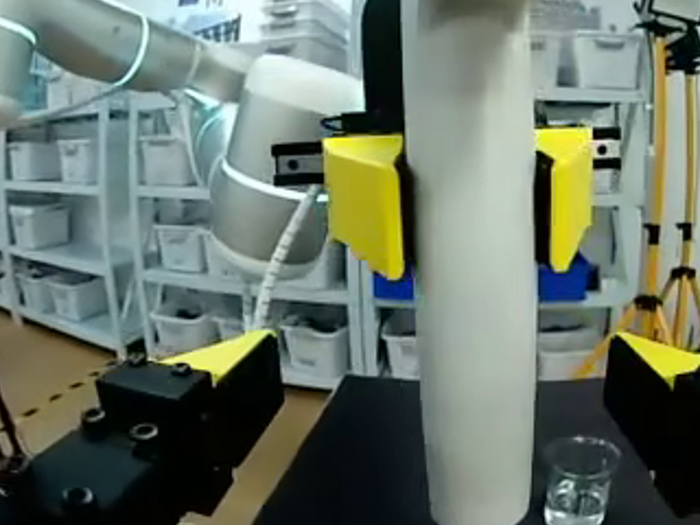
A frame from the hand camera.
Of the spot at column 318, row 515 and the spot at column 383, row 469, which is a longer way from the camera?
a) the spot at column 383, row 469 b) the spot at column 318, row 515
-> a) the spot at column 383, row 469
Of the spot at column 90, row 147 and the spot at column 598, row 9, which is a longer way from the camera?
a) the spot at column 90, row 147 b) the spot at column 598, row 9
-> a) the spot at column 90, row 147
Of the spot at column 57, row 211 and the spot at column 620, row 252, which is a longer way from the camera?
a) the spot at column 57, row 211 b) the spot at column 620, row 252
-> a) the spot at column 57, row 211
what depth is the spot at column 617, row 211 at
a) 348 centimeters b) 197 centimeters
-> b) 197 centimeters
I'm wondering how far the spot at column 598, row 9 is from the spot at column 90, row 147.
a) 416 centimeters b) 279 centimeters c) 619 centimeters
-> b) 279 centimeters
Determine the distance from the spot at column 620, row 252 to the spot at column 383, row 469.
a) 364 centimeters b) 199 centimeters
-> b) 199 centimeters
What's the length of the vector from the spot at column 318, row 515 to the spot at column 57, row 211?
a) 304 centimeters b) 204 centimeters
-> a) 304 centimeters
